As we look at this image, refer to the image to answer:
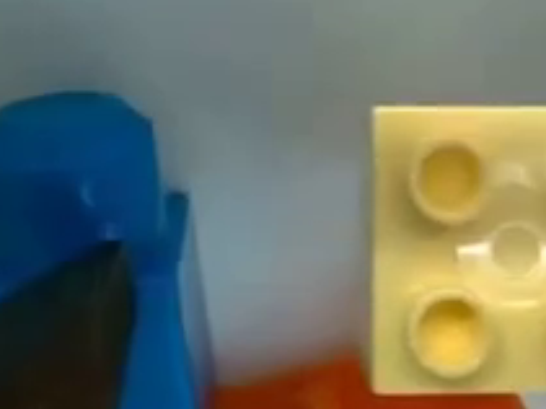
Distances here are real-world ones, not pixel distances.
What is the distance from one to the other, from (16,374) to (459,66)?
88mm

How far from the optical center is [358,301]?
15.0 centimetres

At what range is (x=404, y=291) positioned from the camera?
83 mm

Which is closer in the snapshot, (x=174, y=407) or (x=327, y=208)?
(x=174, y=407)

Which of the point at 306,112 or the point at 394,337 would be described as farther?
the point at 306,112

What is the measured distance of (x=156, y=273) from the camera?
0.11 metres

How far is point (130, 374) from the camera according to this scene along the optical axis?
0.12 m

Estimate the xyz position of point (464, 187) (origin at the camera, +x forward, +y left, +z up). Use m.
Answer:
(0.082, -0.019, 0.002)

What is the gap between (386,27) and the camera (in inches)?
5.18

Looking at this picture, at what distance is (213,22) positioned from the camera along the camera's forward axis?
130 mm

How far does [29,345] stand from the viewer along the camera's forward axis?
0.258 feet

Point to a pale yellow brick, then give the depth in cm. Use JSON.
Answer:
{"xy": [513, 252], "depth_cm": 8.2}

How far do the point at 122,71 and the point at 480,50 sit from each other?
0.188 ft

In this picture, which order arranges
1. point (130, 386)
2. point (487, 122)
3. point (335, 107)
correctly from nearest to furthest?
point (487, 122), point (130, 386), point (335, 107)

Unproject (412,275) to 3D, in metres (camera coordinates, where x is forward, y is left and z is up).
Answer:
(0.083, -0.014, -0.007)

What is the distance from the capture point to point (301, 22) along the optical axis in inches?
5.15

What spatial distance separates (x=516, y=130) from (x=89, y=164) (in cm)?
5.6
